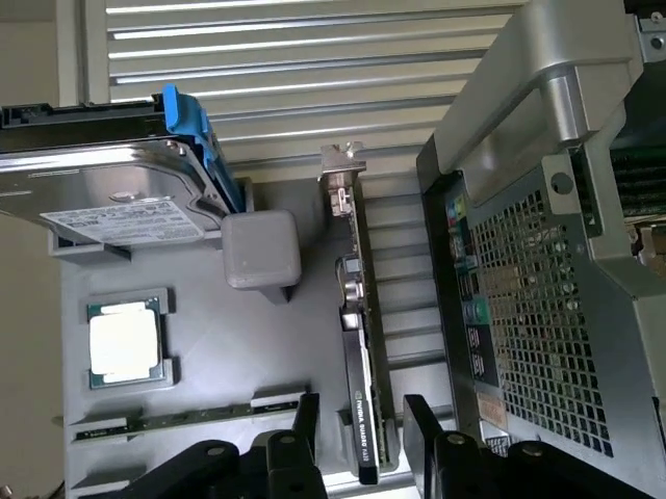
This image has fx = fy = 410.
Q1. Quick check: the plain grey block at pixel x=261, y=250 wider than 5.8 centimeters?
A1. No.

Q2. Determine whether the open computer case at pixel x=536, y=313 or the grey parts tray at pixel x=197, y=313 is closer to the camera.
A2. The open computer case.

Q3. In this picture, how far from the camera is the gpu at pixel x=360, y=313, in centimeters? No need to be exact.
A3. 21 centimeters.

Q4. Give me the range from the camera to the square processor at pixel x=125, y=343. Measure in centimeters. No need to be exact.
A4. 26 centimeters.

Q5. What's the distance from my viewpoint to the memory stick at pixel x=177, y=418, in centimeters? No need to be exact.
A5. 26 centimeters.

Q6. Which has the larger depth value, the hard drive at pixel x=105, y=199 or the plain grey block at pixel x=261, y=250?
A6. The hard drive.

